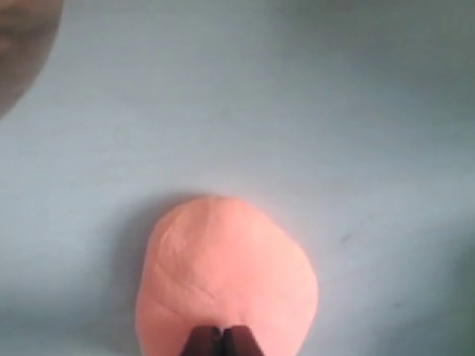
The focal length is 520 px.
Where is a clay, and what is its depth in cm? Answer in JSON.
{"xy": [222, 267], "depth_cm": 12.7}
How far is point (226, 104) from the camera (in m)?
0.128
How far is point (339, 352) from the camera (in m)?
0.152
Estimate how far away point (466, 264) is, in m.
0.141
